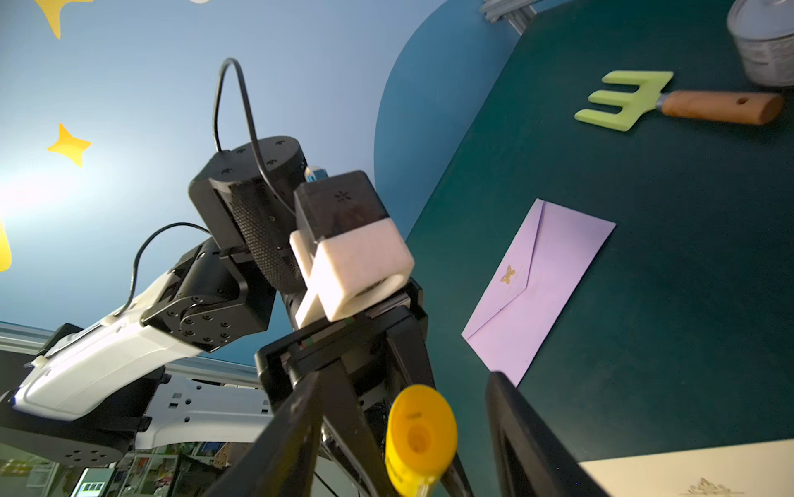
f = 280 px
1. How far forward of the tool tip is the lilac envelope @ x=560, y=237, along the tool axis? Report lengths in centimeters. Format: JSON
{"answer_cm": 25.3}
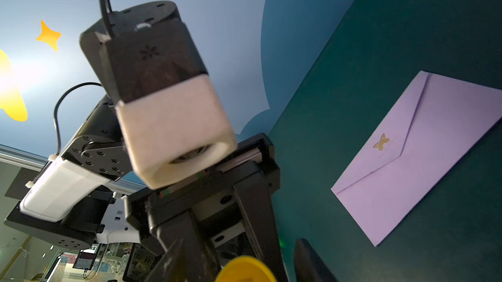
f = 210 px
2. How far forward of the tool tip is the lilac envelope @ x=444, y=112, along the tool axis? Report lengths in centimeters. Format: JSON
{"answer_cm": 18.8}
